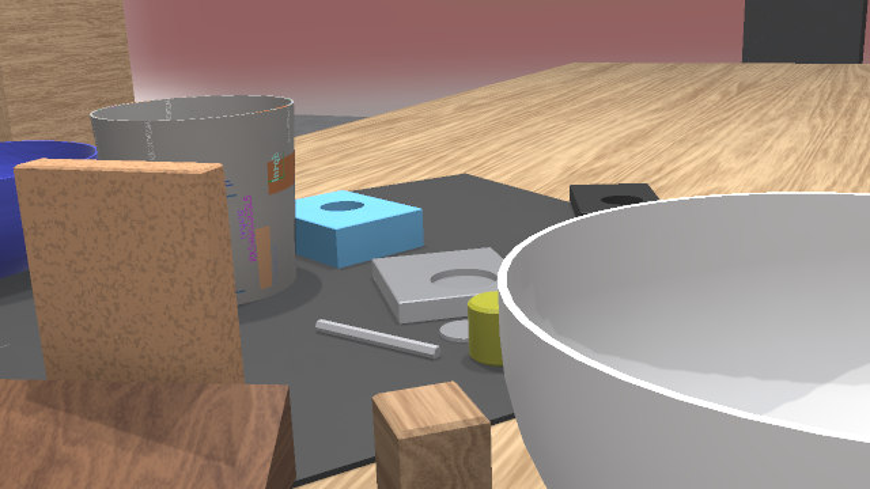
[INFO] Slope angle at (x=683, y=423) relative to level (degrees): 89 deg
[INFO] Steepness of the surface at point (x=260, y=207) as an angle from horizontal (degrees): 86 deg
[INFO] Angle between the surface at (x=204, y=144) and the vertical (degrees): 3 deg
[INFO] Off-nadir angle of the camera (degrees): 74 deg
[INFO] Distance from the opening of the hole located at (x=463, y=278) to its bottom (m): 0.003m
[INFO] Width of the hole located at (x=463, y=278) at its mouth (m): 0.031m
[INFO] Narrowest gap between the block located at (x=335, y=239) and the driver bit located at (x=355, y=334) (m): 0.087m
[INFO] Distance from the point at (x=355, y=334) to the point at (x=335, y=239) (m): 0.107m
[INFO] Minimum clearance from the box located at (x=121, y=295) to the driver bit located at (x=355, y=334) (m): 0.088m
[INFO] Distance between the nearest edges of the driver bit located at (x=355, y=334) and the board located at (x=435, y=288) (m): 0.020m
